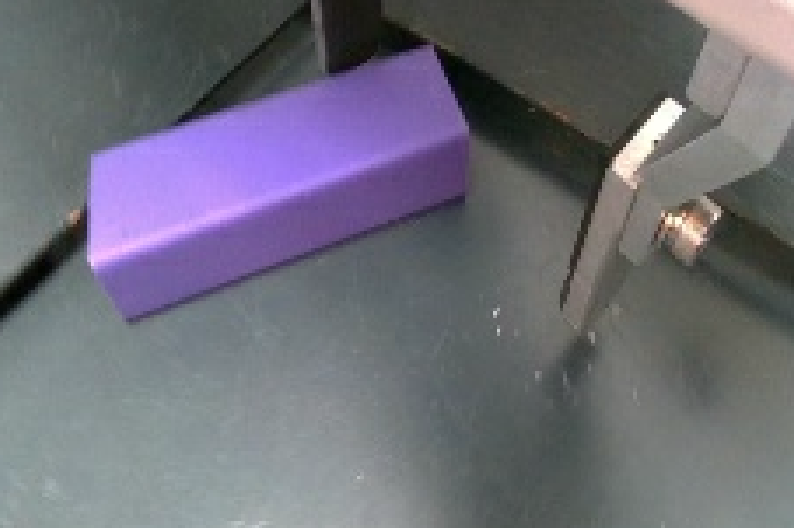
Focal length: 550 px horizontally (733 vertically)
Depth of the block from the viewer? (in centimeters) Tell me briefly.
Answer:
The camera is separated from the block by 13.9cm.
The block — how long is it? (in centimeters) Tell me briefly.
Answer:
At full length, the block measures close to 10.0cm.
